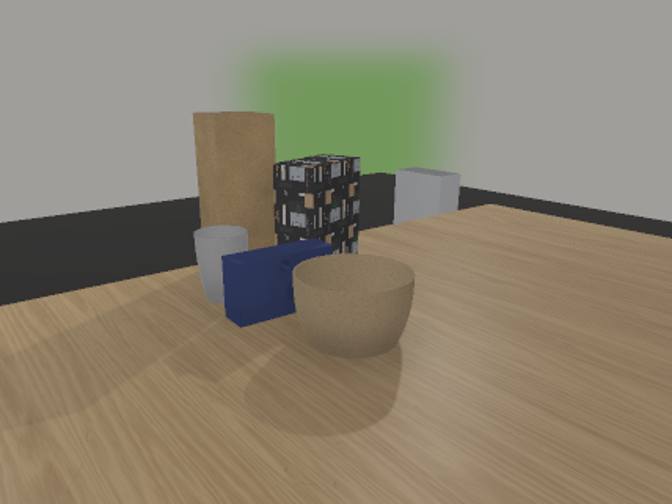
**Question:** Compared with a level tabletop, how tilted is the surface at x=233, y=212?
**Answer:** 90 degrees

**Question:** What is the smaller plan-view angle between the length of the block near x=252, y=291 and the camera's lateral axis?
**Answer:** 37 degrees

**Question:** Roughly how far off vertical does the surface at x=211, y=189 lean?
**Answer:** 0 degrees

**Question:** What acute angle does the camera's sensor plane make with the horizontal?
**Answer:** 73 degrees

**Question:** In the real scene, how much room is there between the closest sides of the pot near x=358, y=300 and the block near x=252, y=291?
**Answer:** 2.4 centimeters

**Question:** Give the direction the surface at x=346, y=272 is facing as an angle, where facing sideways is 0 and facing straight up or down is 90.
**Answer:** 4 degrees

